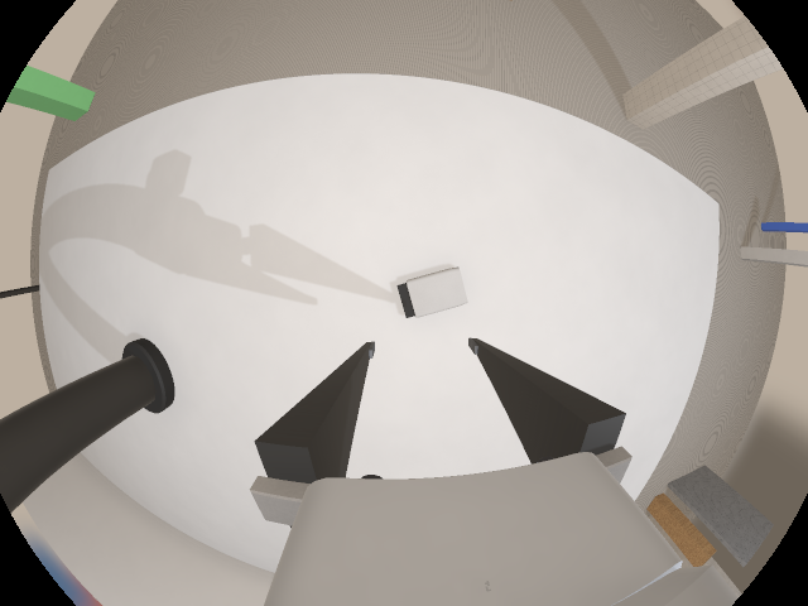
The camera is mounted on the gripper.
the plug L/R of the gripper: Right.
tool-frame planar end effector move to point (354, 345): 50 mm left / 18 mm down.
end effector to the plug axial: 42 mm.
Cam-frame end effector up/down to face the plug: Up.
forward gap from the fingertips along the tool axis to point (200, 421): 52 mm.
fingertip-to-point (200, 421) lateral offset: 242 mm left.
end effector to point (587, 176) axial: 50 mm.
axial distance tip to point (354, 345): 51 mm.
